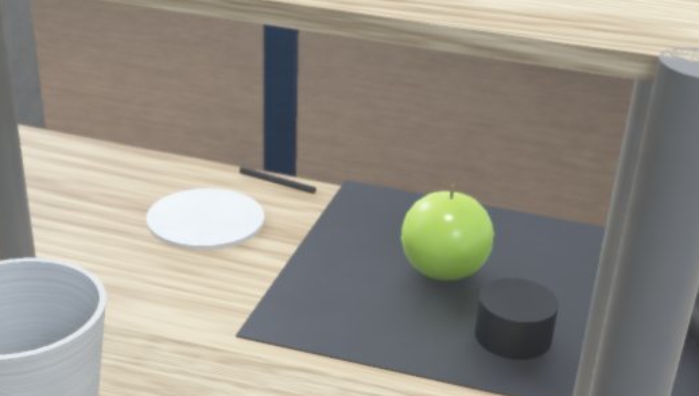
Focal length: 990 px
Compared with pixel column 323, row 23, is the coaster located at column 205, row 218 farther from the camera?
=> Yes.
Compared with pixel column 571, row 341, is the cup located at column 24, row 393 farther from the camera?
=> No.
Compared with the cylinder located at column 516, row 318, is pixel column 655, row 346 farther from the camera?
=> No.
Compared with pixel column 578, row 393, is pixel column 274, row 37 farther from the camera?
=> Yes.
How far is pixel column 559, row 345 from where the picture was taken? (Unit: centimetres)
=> Around 61.5 cm.
